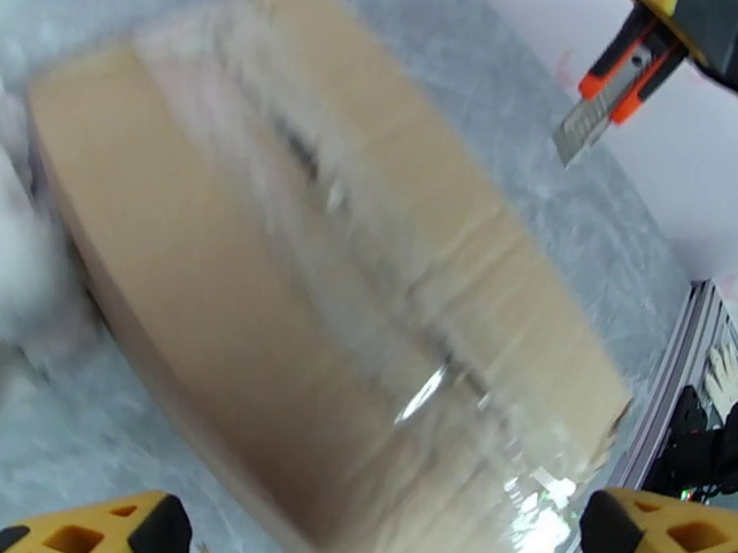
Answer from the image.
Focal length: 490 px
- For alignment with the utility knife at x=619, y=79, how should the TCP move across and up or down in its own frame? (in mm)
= right by 109 and up by 81
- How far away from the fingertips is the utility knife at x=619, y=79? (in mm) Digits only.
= 211
